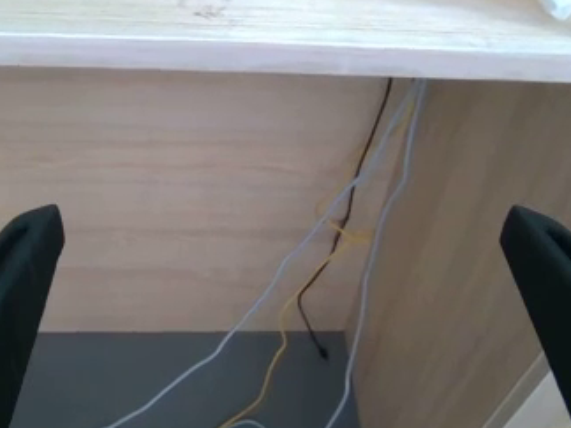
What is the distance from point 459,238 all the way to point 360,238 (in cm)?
36.0

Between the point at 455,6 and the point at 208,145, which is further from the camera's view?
the point at 208,145

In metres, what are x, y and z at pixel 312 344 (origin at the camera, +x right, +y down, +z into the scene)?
(0.061, 0.301, 1.354)

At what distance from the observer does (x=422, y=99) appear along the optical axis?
36.60 inches

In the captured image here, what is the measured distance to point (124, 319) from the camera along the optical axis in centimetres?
131.5

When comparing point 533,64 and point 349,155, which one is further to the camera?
point 349,155

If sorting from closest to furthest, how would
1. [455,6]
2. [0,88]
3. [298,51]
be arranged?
[298,51] < [455,6] < [0,88]

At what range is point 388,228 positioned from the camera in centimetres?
107.7

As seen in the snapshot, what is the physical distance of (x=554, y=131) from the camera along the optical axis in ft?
2.034

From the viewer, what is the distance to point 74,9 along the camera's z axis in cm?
33.8

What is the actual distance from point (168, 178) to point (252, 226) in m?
0.194

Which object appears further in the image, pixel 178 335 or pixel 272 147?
pixel 178 335

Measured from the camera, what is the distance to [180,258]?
3.901 ft

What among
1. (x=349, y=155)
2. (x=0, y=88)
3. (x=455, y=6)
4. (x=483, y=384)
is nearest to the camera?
(x=455, y=6)

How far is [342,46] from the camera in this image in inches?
13.21

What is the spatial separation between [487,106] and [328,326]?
0.743 meters

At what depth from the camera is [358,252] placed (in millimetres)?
1197

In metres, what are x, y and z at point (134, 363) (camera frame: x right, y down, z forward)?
(-0.335, 0.334, 1.281)

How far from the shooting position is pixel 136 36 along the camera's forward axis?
1.058ft

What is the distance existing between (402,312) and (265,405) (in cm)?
41.1

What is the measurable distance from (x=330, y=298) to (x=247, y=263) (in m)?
0.212

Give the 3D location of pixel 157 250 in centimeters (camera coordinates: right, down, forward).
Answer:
(-25.6, 7.5, 116.7)

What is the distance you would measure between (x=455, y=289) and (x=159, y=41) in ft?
2.008
